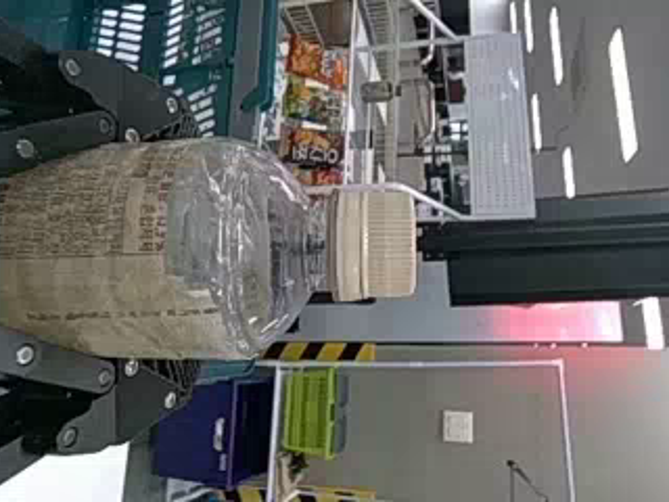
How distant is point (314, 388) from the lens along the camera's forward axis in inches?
71.96

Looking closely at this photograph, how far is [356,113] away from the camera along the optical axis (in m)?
1.43

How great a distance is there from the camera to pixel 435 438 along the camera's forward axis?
1.93m

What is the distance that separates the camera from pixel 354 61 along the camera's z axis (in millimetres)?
1432

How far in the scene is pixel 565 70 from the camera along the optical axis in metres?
6.13

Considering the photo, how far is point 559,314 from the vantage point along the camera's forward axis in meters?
1.94

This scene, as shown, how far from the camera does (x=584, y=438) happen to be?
1.75 meters

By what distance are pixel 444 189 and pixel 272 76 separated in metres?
9.12

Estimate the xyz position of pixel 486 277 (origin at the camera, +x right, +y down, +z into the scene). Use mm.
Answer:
(470, 81, 1369)

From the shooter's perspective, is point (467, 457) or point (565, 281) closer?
point (565, 281)

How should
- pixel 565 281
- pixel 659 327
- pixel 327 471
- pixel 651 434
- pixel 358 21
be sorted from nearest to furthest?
pixel 565 281 → pixel 358 21 → pixel 651 434 → pixel 327 471 → pixel 659 327

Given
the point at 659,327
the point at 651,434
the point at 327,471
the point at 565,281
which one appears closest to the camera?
the point at 565,281

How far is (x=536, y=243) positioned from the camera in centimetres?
127.7

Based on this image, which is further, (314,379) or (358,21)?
(314,379)

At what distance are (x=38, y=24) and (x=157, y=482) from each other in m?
1.77

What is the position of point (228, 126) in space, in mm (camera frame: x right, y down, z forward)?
(-104, -124, 463)

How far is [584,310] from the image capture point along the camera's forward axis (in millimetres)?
1907

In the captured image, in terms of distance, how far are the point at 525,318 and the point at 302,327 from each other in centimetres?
106.5

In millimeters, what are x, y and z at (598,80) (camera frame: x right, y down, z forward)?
(2966, -1915, 4808)

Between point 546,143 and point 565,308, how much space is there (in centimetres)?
600.2

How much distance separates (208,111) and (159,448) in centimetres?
159.0

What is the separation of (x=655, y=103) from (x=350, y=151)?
344.1 cm

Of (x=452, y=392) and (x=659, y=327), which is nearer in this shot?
(x=452, y=392)
